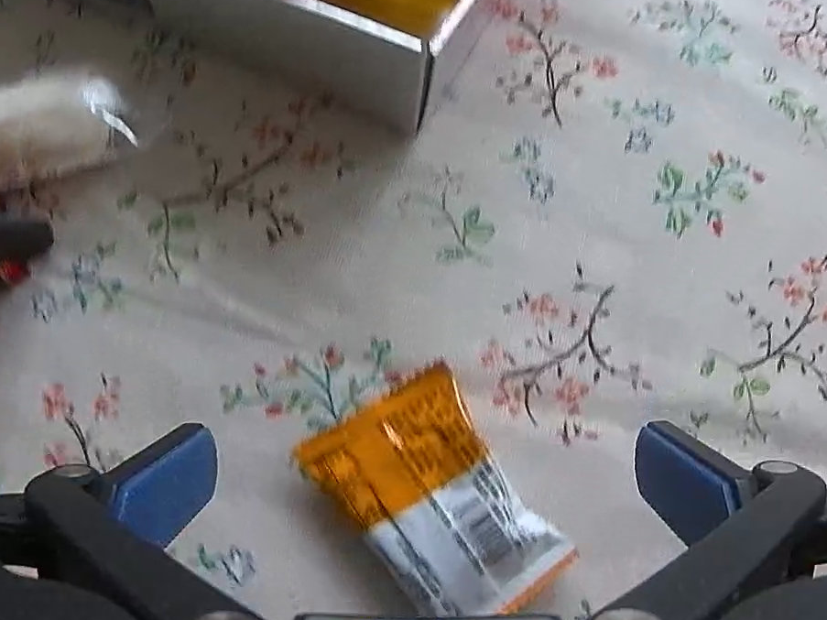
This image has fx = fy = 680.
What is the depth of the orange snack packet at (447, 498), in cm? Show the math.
Physical span ≈ 4.1 cm
Edge pixels: (374, 550), (497, 463)
Apparent span = √((497 - 374)² + (550 - 463)²) = 151 px
Depth = focal length × physical span / apparent span = 680 × 4.1 / 151 = 18.5 cm
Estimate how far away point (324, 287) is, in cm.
21.1
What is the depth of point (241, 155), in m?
0.224
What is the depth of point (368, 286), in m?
0.213
